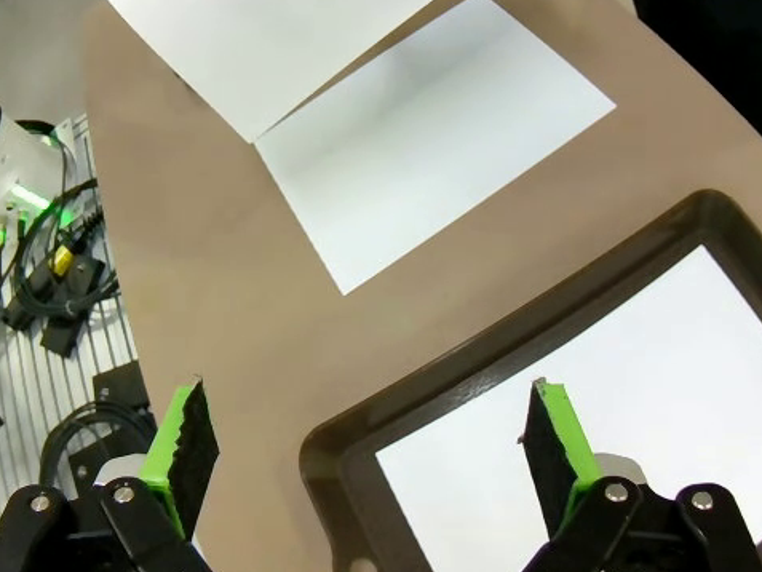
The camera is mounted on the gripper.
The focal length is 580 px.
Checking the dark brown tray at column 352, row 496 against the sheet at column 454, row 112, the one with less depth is the dark brown tray.
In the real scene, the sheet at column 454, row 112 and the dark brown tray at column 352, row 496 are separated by 0.346 m, point to point.
